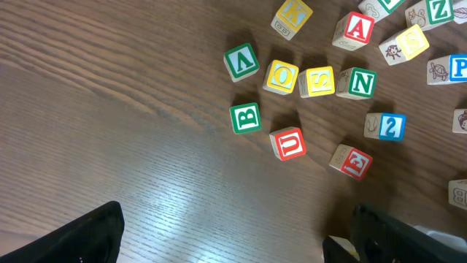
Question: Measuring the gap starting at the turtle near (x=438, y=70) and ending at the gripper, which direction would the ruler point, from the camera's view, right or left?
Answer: left

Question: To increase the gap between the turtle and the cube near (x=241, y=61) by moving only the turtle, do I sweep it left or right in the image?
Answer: right

